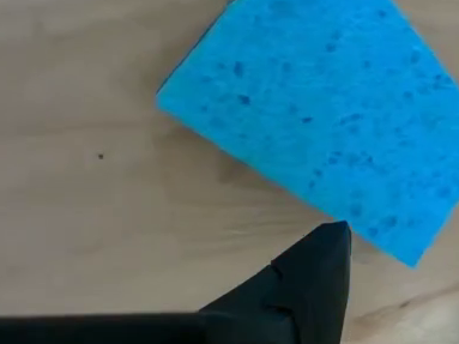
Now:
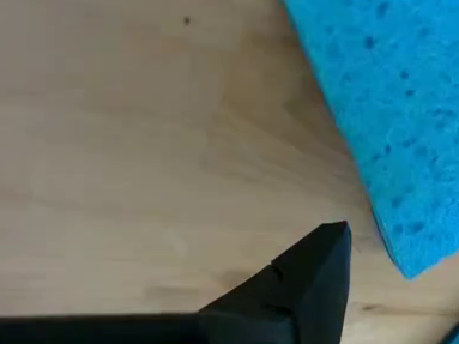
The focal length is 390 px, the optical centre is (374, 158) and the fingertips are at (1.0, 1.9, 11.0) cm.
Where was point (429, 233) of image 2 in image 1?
[406, 220]
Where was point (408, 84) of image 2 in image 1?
[301, 114]
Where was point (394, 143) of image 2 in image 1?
[321, 165]
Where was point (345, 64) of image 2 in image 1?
[234, 127]
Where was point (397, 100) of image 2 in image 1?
[299, 131]
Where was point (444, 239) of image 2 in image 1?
[424, 219]
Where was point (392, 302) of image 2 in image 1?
[420, 293]
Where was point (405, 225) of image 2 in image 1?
[378, 225]
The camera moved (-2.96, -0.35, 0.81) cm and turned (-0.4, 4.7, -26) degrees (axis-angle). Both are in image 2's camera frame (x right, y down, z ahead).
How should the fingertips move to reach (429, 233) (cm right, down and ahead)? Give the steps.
In image 1: (406, 220)
Lens distortion: small
With the camera's turn undone = (406, 220) rotated by (0.4, -4.7, 26) degrees = (345, 218)
Shift in x = 345 - 429 = -84 px
Pixels from centre = 345 - 374 = -29 px
Depth = (focal length · move right - pixels from centre · move ahead) / shift = (390 · (-2.96) - (-29) · 0.81) / (-84) = (-1154.4 - (-23.49)) / (-84) = -1130.91 / (-84) = 13.5 cm
Right of the camera = (x - centre x) · depth / focal length = (429 - 374) · 13.5 / 390 = 1.9 cm
Down from the camera = (y - centre y) · depth / focal length = (233 - 158) · 13.5 / 390 = 2.6 cm
From the fingertips = (right, down, depth) - fingertips = (1.9, 2.6, 13.5) - (1.0, 1.9, 11.0) = (0.9, 0.7, 2.5) cm
Would closing now pinch that exact spot? no
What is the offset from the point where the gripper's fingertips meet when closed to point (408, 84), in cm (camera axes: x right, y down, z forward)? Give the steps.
In image 1: (301, 114)
Lens distortion: small
With the camera's turn undone = (301, 114) rotated by (0.4, -4.7, 26) degrees = (296, 75)
Shift in x = 296 - 408 = -112 px
Pixels from centre = 296 - 374 = -78 px
Depth = (focal length · move right - pixels from centre · move ahead) / shift = (390 · (-2.96) - (-78) · 0.81) / (-112) = (-1154.4 - (-63.18)) / (-112) = -1091.22 / (-112) = 9.7 cm
Right of the camera = (x - centre x) · depth / focal length = (408 - 374) · 9.7 / 390 = 0.8 cm
Down from the camera = (y - centre y) · depth / focal length = (84 - 158) · 9.7 / 390 = -1.8 cm
From the fingertips = (right, down, depth) - fingertips = (0.8, -1.8, 9.7) - (1.0, 1.9, 11.0) = (-0.2, -3.7, -1.3) cm
Would closing now pinch that exact spot? no
